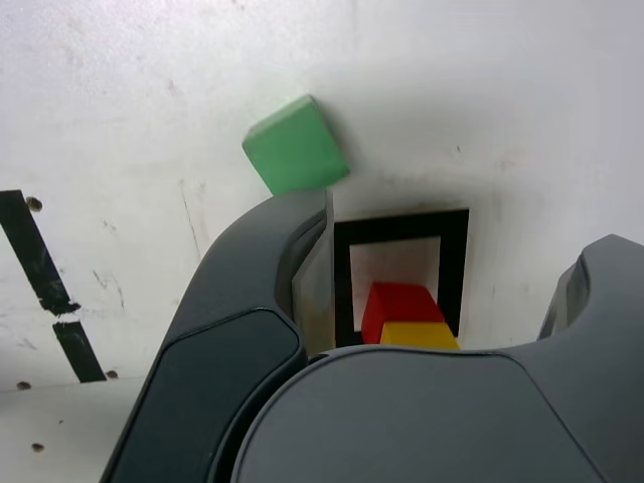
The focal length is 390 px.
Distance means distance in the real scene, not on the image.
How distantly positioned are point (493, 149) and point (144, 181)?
8.29 inches

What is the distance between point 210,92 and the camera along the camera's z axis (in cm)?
21.3

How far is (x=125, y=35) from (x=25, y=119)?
0.239 ft

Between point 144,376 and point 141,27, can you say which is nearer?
point 141,27

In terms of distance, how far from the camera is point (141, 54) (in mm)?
202

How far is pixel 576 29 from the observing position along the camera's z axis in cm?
21.2

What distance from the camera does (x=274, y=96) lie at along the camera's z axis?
21.6cm

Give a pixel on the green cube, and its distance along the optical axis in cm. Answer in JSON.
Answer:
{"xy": [296, 146], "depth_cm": 19.0}

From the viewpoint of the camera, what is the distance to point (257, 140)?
187 mm

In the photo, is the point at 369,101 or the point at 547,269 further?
the point at 547,269

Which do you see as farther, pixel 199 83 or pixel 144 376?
pixel 144 376

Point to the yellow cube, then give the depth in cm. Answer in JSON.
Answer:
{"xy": [419, 334], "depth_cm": 22.4}

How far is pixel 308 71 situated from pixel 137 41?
89 millimetres

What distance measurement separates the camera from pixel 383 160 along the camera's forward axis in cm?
23.6

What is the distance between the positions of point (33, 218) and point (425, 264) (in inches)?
9.81

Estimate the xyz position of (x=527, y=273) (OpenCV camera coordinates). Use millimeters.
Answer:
(150, 22, 280)

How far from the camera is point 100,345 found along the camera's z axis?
0.908ft

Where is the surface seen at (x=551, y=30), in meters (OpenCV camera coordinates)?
(0.127, -0.115, 0.211)

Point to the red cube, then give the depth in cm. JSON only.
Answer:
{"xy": [397, 302], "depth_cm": 25.2}

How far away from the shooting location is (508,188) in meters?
0.250
